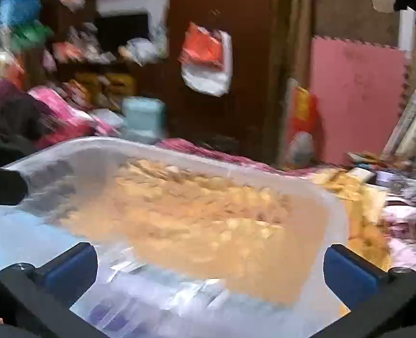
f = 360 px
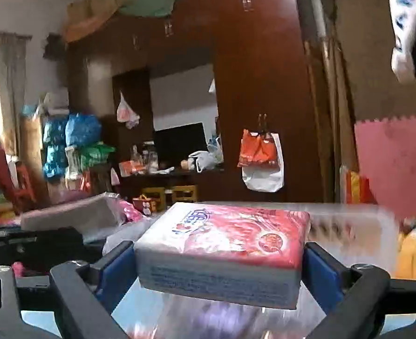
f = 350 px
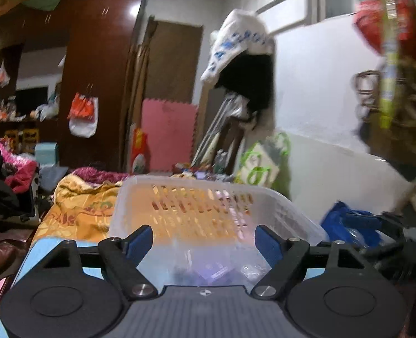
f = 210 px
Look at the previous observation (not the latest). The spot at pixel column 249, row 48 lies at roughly 2.5 m from the camera.
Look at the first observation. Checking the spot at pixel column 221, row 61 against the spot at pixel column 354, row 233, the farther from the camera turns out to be the spot at pixel column 221, row 61.
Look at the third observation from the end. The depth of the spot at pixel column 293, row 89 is 2.4 m.
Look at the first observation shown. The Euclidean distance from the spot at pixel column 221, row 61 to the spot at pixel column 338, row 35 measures 1.0 m.
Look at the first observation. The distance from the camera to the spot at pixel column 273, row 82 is 2.4 m.
